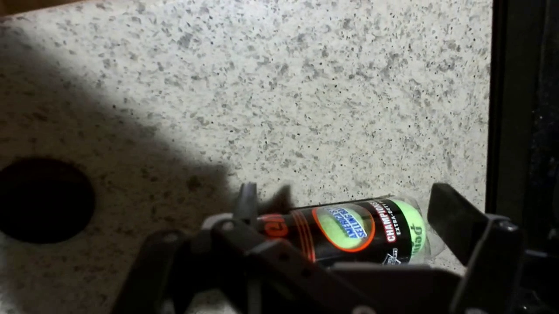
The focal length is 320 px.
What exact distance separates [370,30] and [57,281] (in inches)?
14.99

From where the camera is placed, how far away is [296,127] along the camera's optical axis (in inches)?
12.77

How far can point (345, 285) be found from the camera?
0.077 metres

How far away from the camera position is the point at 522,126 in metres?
0.365

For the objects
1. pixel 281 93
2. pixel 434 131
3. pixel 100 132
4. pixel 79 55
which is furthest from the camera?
pixel 434 131

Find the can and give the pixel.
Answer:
(345,229)

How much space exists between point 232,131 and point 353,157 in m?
0.138

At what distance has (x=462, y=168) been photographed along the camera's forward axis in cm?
41.0

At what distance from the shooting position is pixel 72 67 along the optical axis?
0.250 m

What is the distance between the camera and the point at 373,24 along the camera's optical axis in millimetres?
311

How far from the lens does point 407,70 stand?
0.339m

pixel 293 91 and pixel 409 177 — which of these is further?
pixel 409 177

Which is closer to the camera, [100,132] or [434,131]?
[100,132]

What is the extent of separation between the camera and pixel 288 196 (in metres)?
0.349

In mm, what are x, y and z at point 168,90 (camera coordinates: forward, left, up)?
(277, 97, 59)

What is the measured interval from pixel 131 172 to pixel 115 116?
5.3 centimetres

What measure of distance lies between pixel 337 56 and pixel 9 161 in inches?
11.63

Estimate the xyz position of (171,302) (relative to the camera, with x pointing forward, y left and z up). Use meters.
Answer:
(0.086, 0.029, -0.039)
